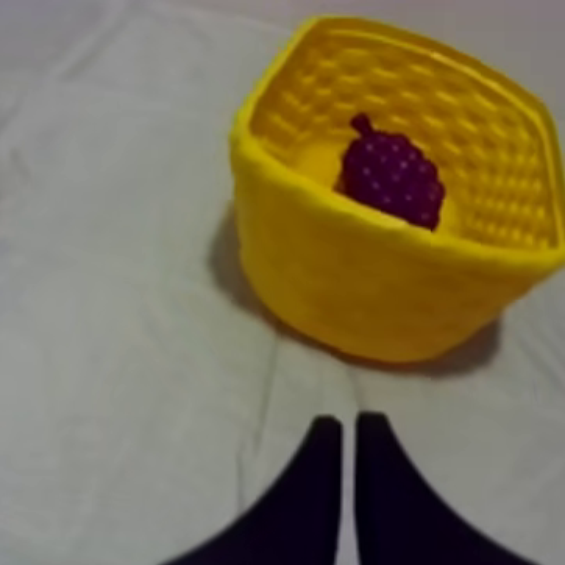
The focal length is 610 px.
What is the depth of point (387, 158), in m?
0.38
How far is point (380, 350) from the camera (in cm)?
32.0
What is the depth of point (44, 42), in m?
0.44
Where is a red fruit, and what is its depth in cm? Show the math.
Pixel: (390, 178)
Edge pixels: (347, 151), (443, 192)
Size in the image = √((443 − 347)² + (192 − 151)²) = 104 px
Real size ≈ 6.8 cm
Distance from the camera = focal length × real size / size in the image = 610 × 6.8 / 104 = 39.9 cm
